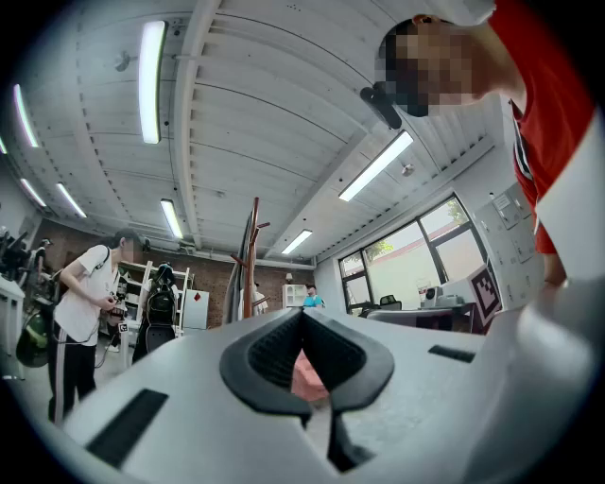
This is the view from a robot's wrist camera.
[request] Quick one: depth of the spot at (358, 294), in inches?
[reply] 158.0 in
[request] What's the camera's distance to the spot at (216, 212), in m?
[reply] 2.603 m
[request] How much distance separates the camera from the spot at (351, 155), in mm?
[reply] 1629 mm
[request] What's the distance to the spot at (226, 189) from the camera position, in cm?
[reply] 214.2 cm
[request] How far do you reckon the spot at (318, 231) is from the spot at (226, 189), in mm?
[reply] 2340 mm
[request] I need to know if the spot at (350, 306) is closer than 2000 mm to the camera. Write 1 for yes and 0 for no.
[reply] 0
